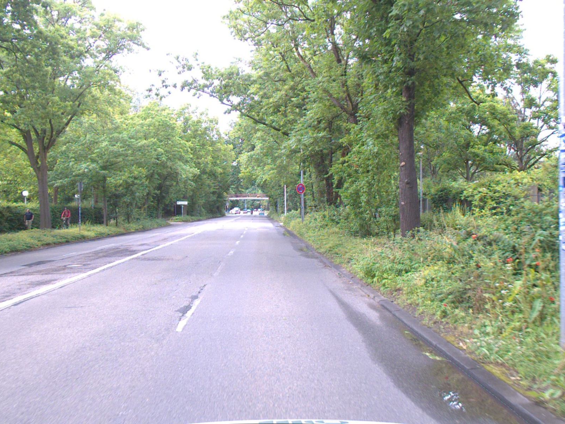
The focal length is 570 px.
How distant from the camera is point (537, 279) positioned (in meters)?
6.43

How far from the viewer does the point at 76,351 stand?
20.2 feet

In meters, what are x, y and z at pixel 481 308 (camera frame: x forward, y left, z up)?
(6.81, -2.35, -1.09)

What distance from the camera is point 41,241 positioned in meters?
27.1

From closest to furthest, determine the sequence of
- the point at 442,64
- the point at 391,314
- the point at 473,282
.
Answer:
the point at 473,282, the point at 391,314, the point at 442,64

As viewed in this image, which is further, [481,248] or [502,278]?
[481,248]

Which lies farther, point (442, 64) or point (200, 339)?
point (442, 64)

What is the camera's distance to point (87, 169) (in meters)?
38.7

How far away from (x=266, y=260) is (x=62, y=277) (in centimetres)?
623

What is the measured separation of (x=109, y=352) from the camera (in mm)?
6139

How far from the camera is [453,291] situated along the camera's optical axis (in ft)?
23.8

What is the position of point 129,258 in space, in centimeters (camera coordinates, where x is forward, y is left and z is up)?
(1754, 473, -137)

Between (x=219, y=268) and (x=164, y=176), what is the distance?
49001mm

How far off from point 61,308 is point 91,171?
3214 cm

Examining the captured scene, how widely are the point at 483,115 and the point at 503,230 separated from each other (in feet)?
98.0

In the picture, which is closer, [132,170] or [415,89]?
[415,89]

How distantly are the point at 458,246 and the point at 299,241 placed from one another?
66.5 ft

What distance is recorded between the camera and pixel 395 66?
11736 millimetres

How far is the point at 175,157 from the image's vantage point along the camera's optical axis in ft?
184

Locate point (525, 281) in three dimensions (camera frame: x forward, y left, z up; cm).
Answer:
(629, -266, -73)

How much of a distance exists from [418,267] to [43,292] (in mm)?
6793

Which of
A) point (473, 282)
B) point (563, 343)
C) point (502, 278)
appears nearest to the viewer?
point (563, 343)

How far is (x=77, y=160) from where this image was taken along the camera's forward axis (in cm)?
4190
